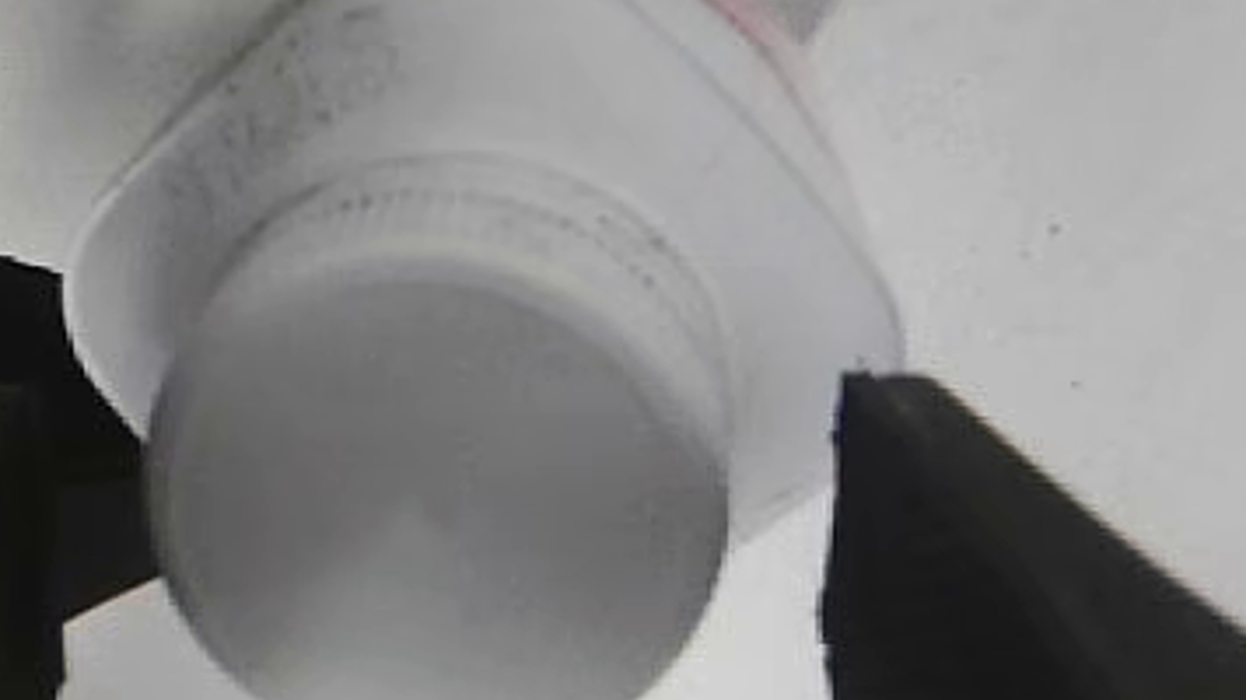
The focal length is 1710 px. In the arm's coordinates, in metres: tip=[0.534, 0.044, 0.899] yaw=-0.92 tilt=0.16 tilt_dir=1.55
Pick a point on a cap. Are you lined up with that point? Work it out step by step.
Cap: at (439, 495)
Where the gripper would land: (446, 509)
Gap right in the picture ≈ 0.000 m
Gap up in the picture ≈ 0.004 m
Picture right, in the arm's axes = (cos(yaw), sin(yaw)) = (cos(-0.92), sin(-0.92)) = (0.606, -0.796)
Picture up, in the arm's axes = (-sin(yaw), cos(yaw)) = (0.796, 0.606)
Move = gap right * picture right + gap up * picture up = 0.000 * (0.606, -0.796) + 0.004 * (0.796, 0.606) = (0.003, 0.002) m
New position = tip + move = (0.534, 0.044) + (0.003, 0.002) = (0.537, 0.046) m
Distance to move = sqrt(0.003^2 + 0.002^2) = 0.004 m
Lined up (within 0.02 m)? 0.004 < 0.02, so yes
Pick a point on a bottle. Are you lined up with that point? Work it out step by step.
Bottle: at (495, 78)
Where the gripper would land: (446, 509)
Gap right in the picture ≈ 0.002 m
Gap up in the picture ≈ 0.025 m
Picture right, in the arm's axes = (cos(yaw), sin(yaw)) = (cos(-0.92), sin(-0.92)) = (0.606, -0.796)
Picture up, in the arm's axes = (-sin(yaw), cos(yaw)) = (0.796, 0.606)
Move = gap right * picture right + gap up * picture up = 0.002 * (0.606, -0.796) + 0.025 * (0.796, 0.606) = (0.021, 0.014) m
New position = tip + move = (0.534, 0.044) + (0.021, 0.014) = (0.555, 0.058) m
Distance to move = sqrt(0.021^2 + 0.014^2) = 0.025 m
Lined up (within 0.02 m)? 0.025 >= 0.02, so no
